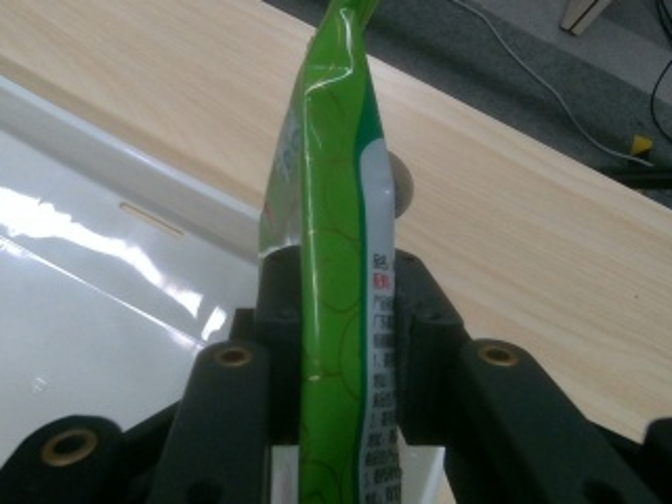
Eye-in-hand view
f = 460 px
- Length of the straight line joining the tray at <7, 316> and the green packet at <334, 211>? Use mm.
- 186 millimetres.
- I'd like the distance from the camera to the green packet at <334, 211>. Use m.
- 0.080 metres.
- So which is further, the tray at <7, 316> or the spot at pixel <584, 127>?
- The spot at pixel <584, 127>.
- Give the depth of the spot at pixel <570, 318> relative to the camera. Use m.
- 0.261 metres.
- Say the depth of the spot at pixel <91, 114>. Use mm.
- 235 millimetres.
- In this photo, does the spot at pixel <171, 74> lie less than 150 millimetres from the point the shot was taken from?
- No.
